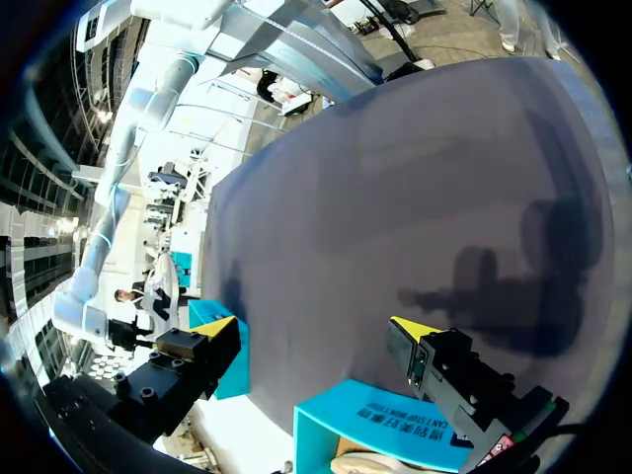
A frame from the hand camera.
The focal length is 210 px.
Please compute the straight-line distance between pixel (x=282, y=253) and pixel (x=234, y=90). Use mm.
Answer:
3479
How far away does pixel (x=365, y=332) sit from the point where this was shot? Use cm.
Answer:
34.5
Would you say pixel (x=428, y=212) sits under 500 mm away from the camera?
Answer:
yes
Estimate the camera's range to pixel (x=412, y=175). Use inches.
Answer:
12.6
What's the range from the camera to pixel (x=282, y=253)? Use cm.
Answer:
54.6
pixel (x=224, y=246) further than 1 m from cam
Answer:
no
